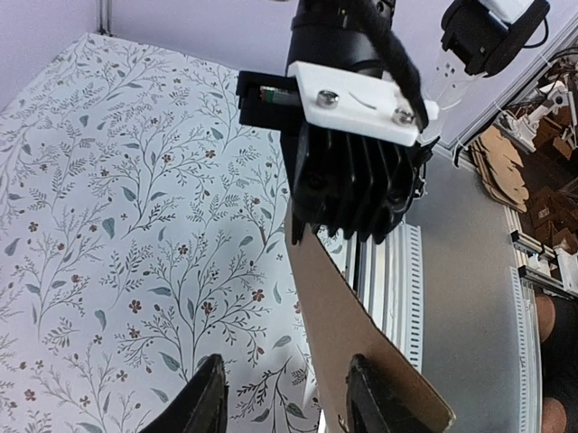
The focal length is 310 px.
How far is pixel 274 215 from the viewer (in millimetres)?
494

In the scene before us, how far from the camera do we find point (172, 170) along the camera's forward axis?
18.56 inches

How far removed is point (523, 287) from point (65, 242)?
99.1 centimetres

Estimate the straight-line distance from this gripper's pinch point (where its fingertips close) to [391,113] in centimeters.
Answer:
9.1

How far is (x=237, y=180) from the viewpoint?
502 millimetres

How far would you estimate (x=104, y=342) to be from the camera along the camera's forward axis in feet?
1.040

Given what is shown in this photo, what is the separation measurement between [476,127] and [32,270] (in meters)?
1.000

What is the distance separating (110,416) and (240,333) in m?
0.207

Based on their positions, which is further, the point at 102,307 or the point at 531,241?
the point at 531,241

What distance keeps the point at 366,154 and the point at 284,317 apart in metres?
0.372

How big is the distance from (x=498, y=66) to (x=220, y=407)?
41.9 cm

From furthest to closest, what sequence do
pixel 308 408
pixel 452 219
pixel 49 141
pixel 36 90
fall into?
1. pixel 452 219
2. pixel 36 90
3. pixel 49 141
4. pixel 308 408

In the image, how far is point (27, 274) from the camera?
0.313 m

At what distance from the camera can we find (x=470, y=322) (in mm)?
517

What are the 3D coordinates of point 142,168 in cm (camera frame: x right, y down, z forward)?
(-23.1, -6.9, 45.4)

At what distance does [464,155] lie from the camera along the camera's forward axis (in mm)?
813

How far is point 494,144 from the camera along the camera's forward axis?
0.890 meters

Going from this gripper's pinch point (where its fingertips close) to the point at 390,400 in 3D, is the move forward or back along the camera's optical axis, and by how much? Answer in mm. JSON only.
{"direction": "back", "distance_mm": 29}

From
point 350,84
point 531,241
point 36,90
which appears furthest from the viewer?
point 531,241

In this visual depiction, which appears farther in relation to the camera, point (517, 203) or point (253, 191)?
point (517, 203)

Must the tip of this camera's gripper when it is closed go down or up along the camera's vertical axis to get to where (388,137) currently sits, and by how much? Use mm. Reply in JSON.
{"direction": "up", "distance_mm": 75}

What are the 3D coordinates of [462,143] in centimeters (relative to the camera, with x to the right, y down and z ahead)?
(50.1, -19.2, 76.4)

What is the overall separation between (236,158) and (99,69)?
0.377 meters

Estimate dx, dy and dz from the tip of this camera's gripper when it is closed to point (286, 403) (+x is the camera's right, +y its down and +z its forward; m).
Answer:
(0.000, 0.203, 0.262)

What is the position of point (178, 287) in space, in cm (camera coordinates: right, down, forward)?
(-14.5, 10.2, 38.8)

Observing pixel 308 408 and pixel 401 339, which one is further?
pixel 401 339

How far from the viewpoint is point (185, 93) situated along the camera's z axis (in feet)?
1.853
